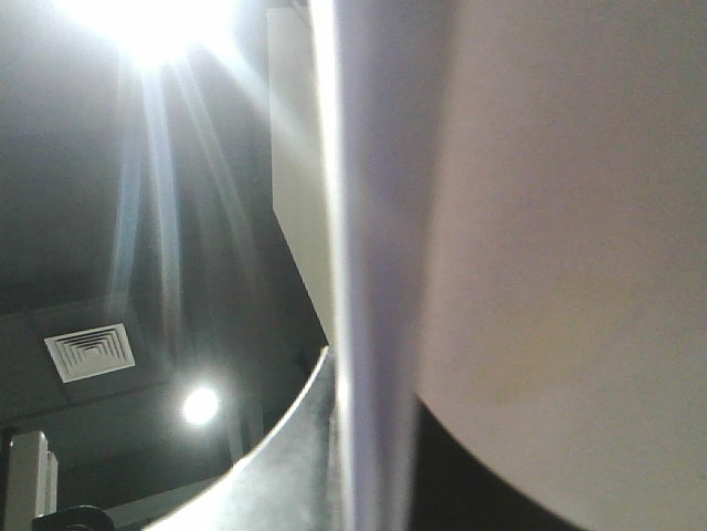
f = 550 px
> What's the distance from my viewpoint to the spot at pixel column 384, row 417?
86 mm.
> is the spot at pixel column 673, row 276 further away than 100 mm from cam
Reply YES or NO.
YES.
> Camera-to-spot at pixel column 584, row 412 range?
234 mm.
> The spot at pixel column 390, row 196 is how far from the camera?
207 mm.
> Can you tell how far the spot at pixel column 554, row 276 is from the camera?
195 mm.
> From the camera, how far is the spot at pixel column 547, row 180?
200 mm.
